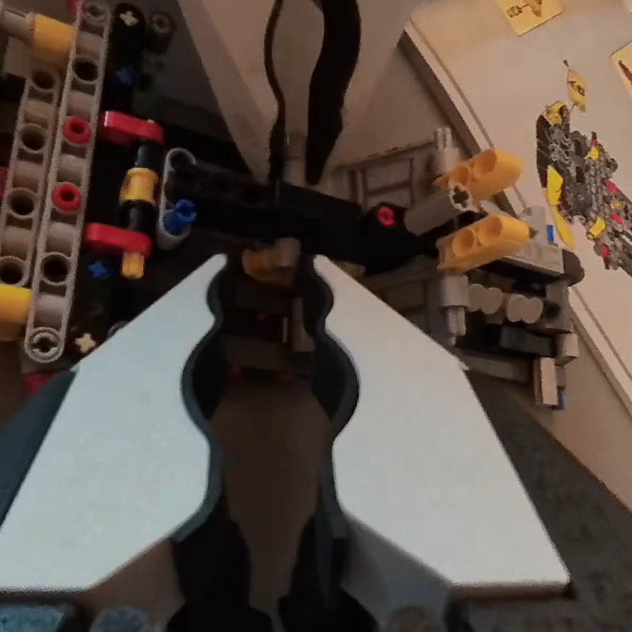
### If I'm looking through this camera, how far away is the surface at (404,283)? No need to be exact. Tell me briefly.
Depth: 6 in.

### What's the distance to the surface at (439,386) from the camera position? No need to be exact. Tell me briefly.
The depth is 4 in.

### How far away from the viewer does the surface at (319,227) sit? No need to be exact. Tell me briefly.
Maybe 5 in.

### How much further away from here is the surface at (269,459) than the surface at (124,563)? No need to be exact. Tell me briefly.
4 in more distance.

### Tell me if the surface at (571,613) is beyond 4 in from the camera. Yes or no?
No

